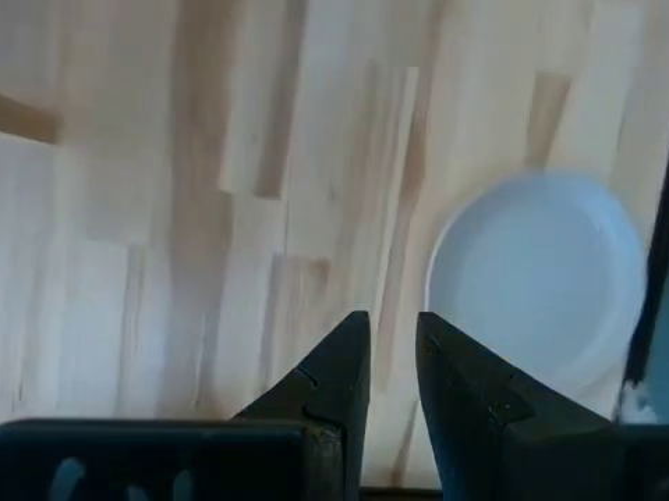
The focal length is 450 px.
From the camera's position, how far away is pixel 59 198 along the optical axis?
31.8 centimetres

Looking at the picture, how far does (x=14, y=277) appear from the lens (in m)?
0.320

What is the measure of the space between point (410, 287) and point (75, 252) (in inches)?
9.60

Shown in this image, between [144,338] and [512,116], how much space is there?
1.070 ft

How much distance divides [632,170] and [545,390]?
1.246 feet

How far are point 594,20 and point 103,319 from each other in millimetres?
438

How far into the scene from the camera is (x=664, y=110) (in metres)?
0.361

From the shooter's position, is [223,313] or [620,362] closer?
[223,313]

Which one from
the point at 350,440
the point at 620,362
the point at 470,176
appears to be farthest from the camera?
the point at 620,362

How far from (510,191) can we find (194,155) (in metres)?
0.238

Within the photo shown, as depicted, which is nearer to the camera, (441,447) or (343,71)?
(441,447)

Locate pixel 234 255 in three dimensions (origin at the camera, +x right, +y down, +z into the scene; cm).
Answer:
(-7.2, 0.4, 33.5)

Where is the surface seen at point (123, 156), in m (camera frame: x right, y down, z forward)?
(-0.146, -0.065, 0.320)

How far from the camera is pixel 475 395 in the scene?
67 mm

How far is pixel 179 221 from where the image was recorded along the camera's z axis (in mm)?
328

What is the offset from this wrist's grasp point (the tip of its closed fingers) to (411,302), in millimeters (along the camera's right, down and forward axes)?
(46, 21, 246)

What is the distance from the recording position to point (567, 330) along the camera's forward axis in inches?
14.68

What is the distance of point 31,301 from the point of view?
0.323 metres

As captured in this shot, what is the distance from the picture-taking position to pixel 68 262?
12.71 inches

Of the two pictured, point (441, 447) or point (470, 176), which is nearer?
point (441, 447)

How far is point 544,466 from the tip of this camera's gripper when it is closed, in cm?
6.1

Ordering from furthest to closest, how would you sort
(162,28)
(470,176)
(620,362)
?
(620,362) > (470,176) > (162,28)

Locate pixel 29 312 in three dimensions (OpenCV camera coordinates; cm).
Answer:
(-21.2, 4.3, 32.3)

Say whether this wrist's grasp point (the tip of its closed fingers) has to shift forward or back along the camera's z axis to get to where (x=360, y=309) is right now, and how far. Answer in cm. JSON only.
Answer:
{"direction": "forward", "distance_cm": 24.2}

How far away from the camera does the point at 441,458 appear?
84 mm

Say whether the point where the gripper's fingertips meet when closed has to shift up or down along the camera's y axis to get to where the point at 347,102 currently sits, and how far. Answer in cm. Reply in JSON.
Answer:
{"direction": "up", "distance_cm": 12.9}

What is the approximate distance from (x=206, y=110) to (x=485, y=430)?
308 millimetres
